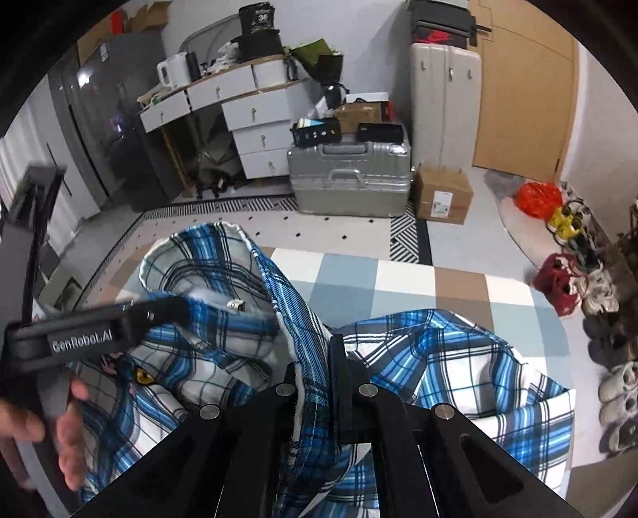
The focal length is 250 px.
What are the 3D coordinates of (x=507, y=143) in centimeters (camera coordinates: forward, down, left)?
(107.9, -82.3, -109.3)

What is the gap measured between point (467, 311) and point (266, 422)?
0.23 meters

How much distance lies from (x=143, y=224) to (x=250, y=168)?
0.95 m

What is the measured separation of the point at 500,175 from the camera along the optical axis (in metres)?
1.23

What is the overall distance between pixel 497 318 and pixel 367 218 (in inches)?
34.51

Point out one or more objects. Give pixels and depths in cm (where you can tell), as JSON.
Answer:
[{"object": "shirt", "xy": [439, 351]}, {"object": "box", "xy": [443, 195], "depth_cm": 87.9}, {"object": "mat", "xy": [359, 279], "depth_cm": 27.3}, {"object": "suitcase", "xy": [351, 179], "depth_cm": 89.6}]

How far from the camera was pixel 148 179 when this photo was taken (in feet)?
4.14

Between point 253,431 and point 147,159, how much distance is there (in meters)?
1.78

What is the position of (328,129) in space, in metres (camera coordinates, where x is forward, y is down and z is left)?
(0.764, -0.517, 0.009)

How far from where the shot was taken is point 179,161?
129.3 centimetres

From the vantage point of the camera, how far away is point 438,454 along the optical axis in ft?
0.18

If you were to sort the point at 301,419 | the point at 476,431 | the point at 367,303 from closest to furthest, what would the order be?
1. the point at 476,431
2. the point at 301,419
3. the point at 367,303

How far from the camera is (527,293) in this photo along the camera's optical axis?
0.23m

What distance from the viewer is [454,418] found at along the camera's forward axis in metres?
0.06

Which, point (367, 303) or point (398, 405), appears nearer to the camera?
point (398, 405)

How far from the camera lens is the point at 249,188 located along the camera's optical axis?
1.37 meters

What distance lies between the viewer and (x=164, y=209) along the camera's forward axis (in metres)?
1.44
